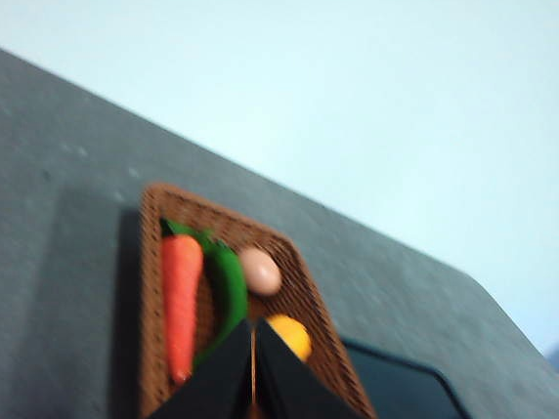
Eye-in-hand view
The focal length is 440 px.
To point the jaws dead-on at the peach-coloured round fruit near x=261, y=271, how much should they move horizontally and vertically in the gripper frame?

right 7mm and down 138mm

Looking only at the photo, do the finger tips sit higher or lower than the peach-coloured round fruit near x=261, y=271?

lower

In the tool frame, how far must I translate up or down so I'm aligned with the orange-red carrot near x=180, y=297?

down 113mm

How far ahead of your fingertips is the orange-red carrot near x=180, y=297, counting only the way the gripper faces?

216mm

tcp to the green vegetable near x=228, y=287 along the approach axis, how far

264mm

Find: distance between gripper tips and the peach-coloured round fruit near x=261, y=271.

343mm

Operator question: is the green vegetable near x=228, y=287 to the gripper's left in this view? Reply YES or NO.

YES

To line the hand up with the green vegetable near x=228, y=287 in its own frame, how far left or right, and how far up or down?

left 25mm and down 131mm

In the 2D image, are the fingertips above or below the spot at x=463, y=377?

above

